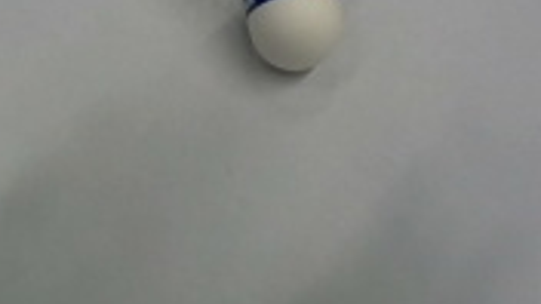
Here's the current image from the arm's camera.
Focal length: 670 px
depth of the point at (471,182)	188 mm.
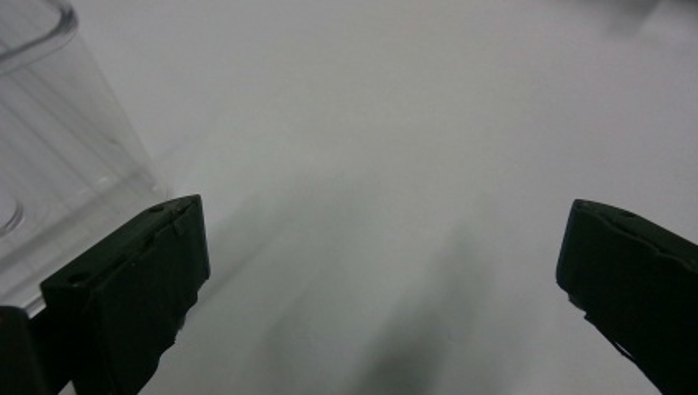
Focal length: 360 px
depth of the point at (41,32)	184 mm.
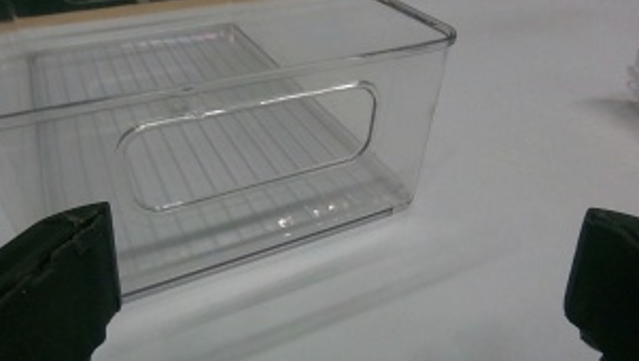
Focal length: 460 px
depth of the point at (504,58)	346 mm.
